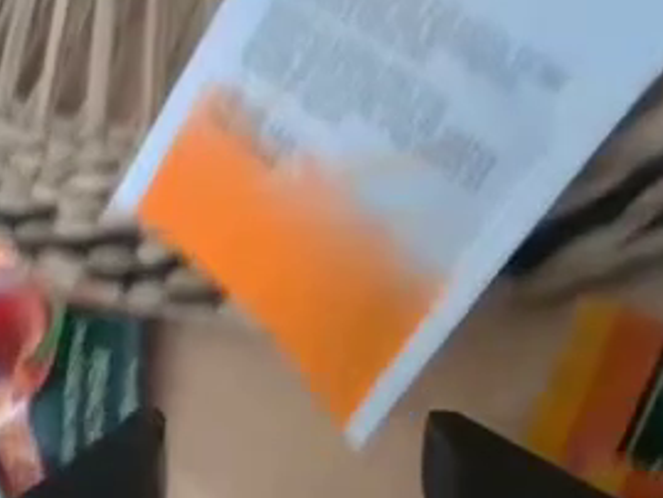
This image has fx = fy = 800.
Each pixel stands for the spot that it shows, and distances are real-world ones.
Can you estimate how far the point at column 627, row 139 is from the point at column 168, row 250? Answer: ~74mm
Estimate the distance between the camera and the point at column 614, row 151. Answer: ~103mm
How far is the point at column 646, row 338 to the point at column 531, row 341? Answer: ~15mm
